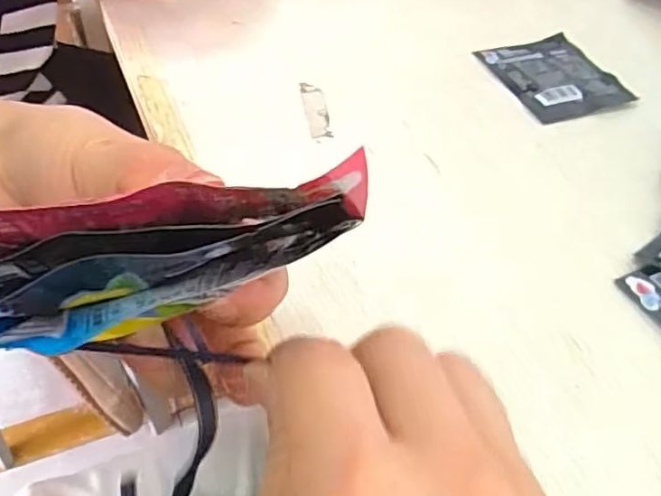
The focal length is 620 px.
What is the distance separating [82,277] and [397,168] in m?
0.299

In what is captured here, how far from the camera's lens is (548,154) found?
0.434 m

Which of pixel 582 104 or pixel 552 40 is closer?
pixel 582 104

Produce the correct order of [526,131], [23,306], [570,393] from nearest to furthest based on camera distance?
[23,306]
[570,393]
[526,131]

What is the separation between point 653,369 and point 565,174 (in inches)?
6.03

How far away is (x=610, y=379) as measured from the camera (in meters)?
0.310

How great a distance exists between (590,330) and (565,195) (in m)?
0.108

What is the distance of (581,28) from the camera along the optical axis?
56.5 centimetres

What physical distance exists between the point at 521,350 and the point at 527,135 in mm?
190

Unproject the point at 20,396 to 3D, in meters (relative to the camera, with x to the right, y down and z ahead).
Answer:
(-0.530, 0.253, 1.067)

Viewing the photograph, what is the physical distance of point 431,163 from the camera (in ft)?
1.389

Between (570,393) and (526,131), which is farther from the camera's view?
(526,131)

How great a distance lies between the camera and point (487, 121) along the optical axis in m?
0.454

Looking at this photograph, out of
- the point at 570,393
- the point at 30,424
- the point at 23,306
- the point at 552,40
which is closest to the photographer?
the point at 23,306

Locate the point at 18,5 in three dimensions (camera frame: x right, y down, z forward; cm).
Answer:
(-27.6, -21.4, 55.2)

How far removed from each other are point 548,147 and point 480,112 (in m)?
0.055

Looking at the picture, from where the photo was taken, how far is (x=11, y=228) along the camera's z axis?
0.140 metres

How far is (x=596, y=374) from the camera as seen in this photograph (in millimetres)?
311

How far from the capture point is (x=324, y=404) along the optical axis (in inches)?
5.32

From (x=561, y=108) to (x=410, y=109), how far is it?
115mm

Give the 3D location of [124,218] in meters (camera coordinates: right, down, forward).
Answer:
(-0.046, -0.007, 0.139)

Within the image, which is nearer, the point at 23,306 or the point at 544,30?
the point at 23,306

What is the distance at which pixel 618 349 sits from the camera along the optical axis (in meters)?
0.322
